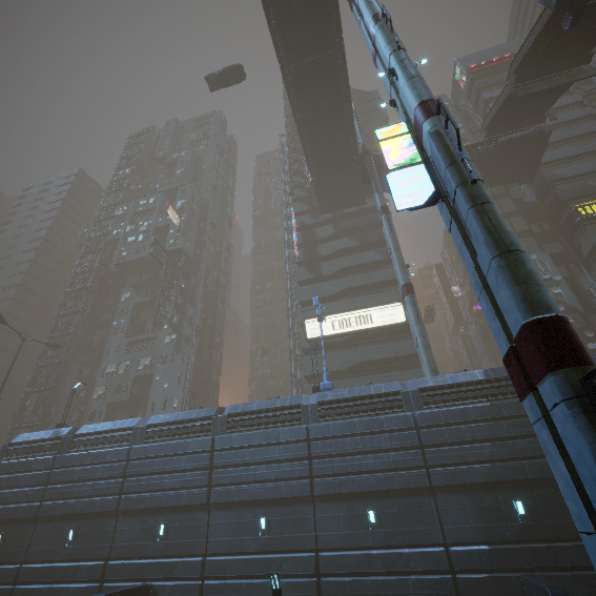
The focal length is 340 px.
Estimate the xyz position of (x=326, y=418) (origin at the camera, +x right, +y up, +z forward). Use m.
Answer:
(1.65, -7.18, 19.98)

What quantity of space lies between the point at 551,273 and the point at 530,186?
13946mm

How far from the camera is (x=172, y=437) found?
71.7 ft

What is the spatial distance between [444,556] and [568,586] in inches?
178

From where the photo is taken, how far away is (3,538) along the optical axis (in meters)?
20.9

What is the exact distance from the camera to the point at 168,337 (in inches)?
1759

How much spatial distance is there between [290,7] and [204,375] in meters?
41.6

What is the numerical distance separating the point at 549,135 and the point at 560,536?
115 feet

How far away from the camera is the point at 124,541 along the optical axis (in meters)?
18.9

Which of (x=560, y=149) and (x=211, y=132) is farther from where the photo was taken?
(x=211, y=132)

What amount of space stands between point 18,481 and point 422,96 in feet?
107

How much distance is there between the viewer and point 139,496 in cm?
1988

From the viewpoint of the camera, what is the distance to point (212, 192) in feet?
203

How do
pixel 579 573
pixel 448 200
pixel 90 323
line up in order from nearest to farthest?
1. pixel 448 200
2. pixel 579 573
3. pixel 90 323

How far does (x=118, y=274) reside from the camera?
5359 cm

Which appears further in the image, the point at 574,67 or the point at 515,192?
the point at 515,192

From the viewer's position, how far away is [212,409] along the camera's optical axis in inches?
894

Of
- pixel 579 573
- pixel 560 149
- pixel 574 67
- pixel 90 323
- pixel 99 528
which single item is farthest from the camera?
pixel 90 323

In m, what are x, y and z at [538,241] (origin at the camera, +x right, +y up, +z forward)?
(24.30, 5.74, 34.60)

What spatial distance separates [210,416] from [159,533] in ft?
21.8

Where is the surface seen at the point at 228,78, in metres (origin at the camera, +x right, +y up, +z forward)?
(-7.67, 24.12, 36.89)

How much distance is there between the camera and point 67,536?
19899mm

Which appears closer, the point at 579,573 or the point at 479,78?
the point at 579,573
